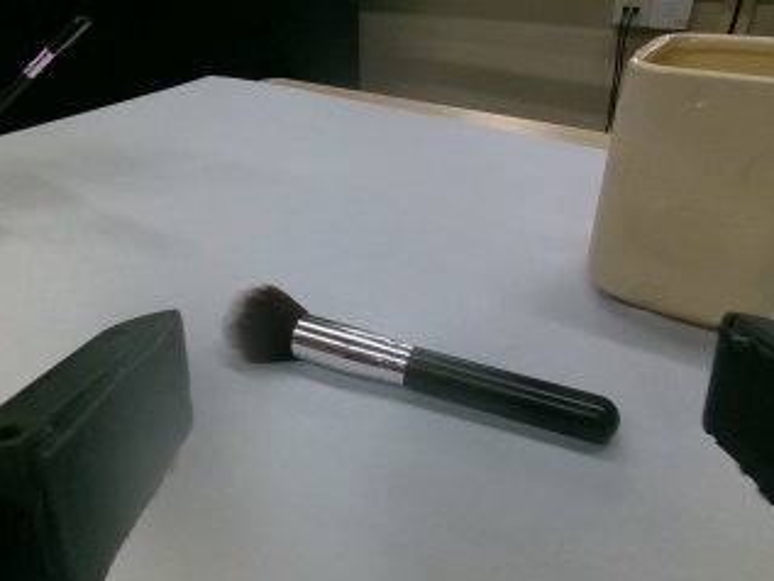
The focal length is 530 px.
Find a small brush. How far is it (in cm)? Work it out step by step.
Position in the image: (277, 335)
Opposite edges: (232, 313), (607, 439)
Size in the image = √((607 - 232)² + (439 - 313)²) = 396 px
True size ≈ 15.5 cm
Depth = focal length × true size / size in the image = 530 × 15.5 / 396 = 20.7 cm
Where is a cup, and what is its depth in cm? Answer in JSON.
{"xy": [745, 108], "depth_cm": 18.5}
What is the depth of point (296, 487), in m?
0.180
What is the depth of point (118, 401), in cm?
6.8
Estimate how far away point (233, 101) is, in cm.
56.3
